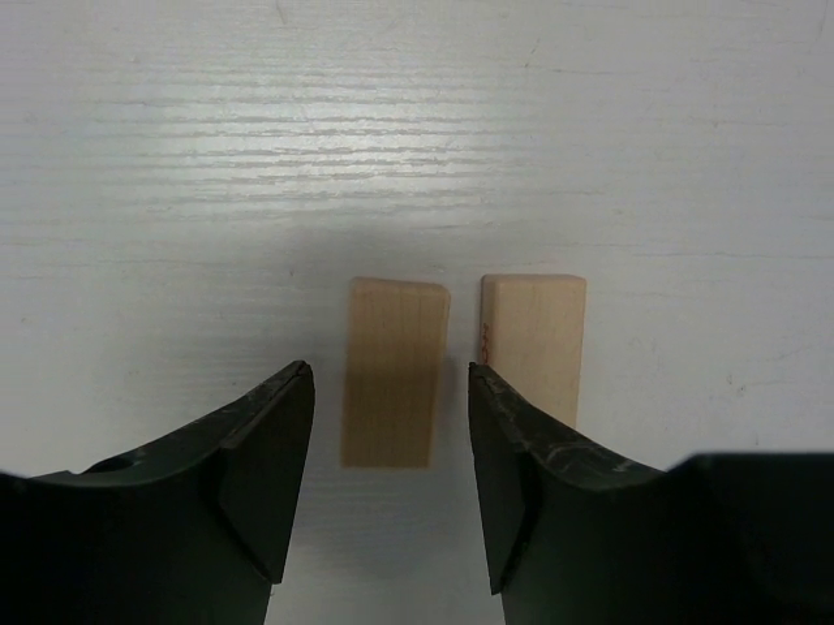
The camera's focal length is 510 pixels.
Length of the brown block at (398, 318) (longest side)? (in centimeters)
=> 5.8 centimetres
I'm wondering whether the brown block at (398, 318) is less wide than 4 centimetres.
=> yes
